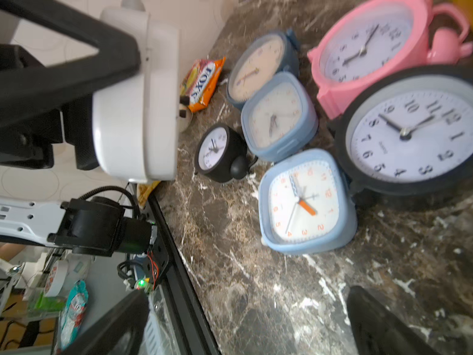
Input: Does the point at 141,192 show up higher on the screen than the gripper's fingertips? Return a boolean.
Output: True.
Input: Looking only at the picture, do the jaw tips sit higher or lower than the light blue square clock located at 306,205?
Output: Lower.
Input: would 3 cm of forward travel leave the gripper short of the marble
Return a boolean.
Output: True
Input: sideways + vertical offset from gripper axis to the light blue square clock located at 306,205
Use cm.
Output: Right by 5.7 cm, then down by 2.1 cm.
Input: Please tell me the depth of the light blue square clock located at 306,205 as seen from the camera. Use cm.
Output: 20.1 cm.
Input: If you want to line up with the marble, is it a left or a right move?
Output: Right.
